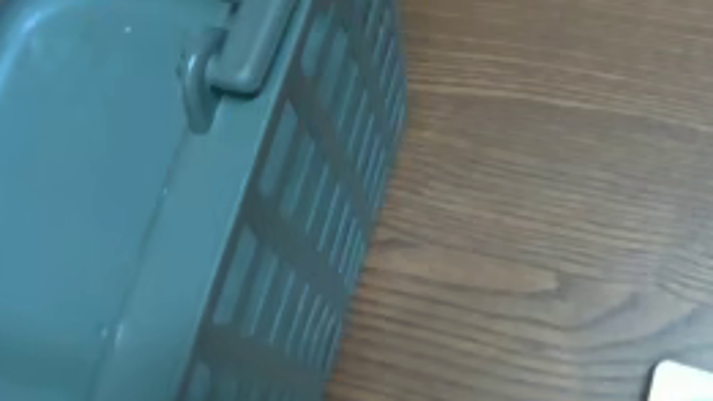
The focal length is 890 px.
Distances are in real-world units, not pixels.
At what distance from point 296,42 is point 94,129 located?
332 millimetres

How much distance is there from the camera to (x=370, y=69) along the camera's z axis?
0.33 metres

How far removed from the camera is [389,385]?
1.411ft

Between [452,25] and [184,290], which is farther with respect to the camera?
[452,25]

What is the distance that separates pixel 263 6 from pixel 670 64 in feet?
1.08

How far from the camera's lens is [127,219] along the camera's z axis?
1.535 ft

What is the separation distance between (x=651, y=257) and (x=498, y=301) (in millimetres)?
78

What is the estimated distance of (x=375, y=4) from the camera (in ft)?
1.04

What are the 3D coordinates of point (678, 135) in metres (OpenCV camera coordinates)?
(0.164, -0.033, 0.434)

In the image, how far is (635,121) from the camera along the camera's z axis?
44.1 cm

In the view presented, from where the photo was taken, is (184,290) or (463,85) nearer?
(184,290)

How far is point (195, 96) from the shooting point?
0.17m

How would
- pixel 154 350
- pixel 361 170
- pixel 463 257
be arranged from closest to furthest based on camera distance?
pixel 154 350 < pixel 361 170 < pixel 463 257

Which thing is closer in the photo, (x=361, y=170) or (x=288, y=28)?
(x=288, y=28)

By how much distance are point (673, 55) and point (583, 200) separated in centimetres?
9.3

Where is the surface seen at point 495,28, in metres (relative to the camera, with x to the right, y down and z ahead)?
(0.076, -0.093, 0.475)

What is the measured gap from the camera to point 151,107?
1.596ft

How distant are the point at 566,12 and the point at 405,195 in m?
0.13

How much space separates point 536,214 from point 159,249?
0.30 metres

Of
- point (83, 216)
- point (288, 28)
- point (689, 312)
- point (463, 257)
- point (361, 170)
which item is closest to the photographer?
point (288, 28)

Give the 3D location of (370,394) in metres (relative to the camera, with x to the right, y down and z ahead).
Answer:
(0.008, 0.093, 0.431)

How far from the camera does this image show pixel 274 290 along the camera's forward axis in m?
0.27

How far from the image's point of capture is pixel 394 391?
428 millimetres
